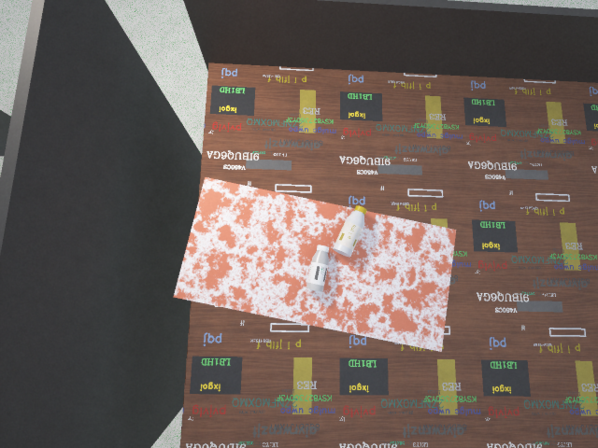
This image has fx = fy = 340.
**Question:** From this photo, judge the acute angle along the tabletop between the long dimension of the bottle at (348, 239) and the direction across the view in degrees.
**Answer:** 65

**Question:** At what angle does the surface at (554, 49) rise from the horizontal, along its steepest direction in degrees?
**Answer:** 90

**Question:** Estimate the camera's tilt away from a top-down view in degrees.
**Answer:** 10

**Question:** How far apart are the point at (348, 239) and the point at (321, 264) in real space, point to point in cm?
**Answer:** 9

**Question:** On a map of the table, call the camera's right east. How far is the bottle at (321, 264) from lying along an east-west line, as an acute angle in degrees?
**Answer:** 78

